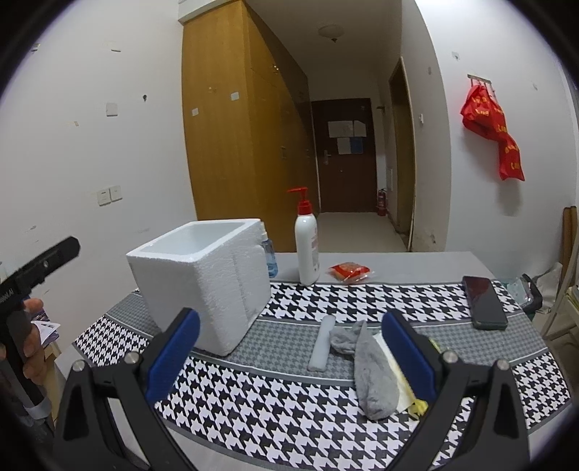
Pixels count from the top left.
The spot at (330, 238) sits 281.2 cm from the camera.
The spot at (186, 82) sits 127.9 cm from the camera.
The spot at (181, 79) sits 127.0 cm from the camera.
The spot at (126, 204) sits 105.1 cm from the camera.
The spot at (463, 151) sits 92.1 cm from the camera.
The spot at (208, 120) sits 137.8 cm from the camera.
